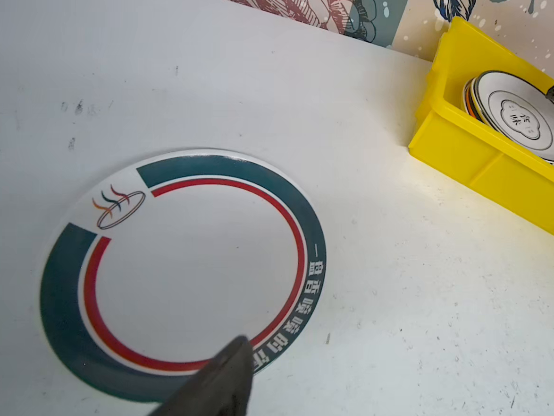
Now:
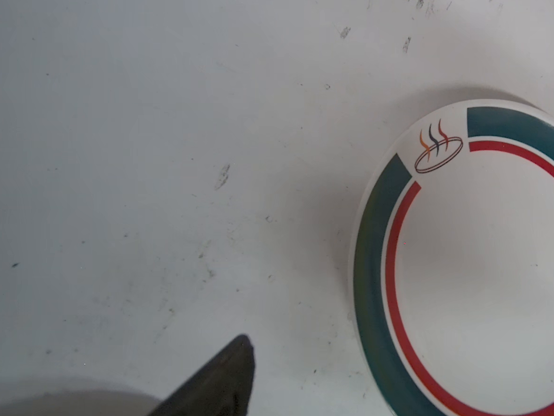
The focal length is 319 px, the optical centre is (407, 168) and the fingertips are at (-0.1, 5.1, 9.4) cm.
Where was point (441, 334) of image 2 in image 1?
[161, 329]
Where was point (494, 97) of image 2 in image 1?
[163, 153]
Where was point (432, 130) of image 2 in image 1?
[105, 195]
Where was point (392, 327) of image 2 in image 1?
[105, 345]
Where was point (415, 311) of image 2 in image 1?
[128, 325]
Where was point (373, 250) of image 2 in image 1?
[65, 300]
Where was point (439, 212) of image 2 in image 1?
[135, 248]
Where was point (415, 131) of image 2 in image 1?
[85, 201]
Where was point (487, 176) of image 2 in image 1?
[175, 208]
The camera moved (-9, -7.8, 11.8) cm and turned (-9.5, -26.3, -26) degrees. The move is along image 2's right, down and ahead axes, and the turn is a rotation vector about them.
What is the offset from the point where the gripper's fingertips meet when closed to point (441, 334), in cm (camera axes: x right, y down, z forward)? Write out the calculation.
In image 1: (161, 329)
Lens distortion: small
Corrected for the turn = (161, 329) rotated by (9.5, 26.3, 26) degrees = (322, 178)
Parallax in y = 178 - 334 = -156 px
Pixels from centre = 178 - 168 = 10 px
Depth = (focal length * move down - pixels from centre * move ahead) / parallax = (319 * (-7.8) - 10 * 11.8) / (-156) = (-2488.2 - 118) / (-156) = -2606.2 / (-156) = 16.7 cm
Right of the camera: about 1.8 cm
Down from the camera: about 8.1 cm
From the fingertips = (right, down, depth) - fingertips = (1.8, 8.1, 16.7) - (-0.1, 5.1, 9.4) = (1.9, 3.0, 7.3) cm
If I closed now, would that point be between the fingertips? no
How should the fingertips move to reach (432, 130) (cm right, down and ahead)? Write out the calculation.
In image 1: (105, 195)
Lens distortion: small
Corrected for the turn = (105, 195) rotated by (9.5, 26.3, 26) degrees = (325, 65)
Parallax in x = 325 - 432 = -107 px
Pixels from centre = 325 - 407 = -82 px
Depth = (focal length * move right - pixels from centre * move ahead) / parallax = (319 * (-9) - (-82) * 11.8) / (-107) = (-2871 - (-967.6)) / (-107) = -1903.4 / (-107) = 17.8 cm
Right of the camera = (x - centre x) * depth / focal length = (432 - 407) * 17.8 / 319 = 1.4 cm
Down from the camera = (y - centre y) * depth / focal length = (130 - 168) * 17.8 / 319 = -2.1 cm
From the fingertips = (right, down, depth) - fingertips = (1.4, -2.1, 17.8) - (-0.1, 5.1, 9.4) = (1.5, -7.2, 8.4) cm
If I closed now, would that point be between the fingertips? no
